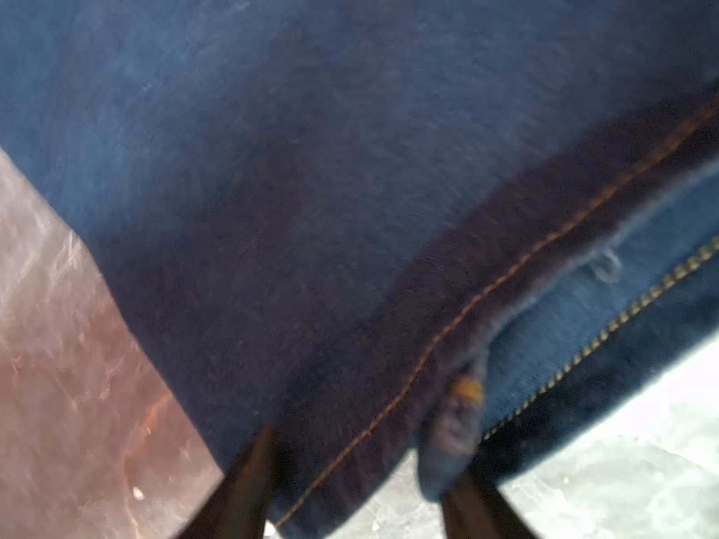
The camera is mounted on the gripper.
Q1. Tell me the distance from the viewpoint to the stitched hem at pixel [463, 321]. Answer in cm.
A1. 8.4 cm

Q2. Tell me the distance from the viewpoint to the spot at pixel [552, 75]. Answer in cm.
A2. 7.3 cm

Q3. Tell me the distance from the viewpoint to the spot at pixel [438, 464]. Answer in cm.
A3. 7.6 cm

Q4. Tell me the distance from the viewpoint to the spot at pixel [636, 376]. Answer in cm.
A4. 8.1 cm

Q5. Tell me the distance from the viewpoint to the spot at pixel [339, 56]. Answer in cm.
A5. 8.9 cm

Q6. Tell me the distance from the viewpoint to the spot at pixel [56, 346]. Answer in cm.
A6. 16.8 cm

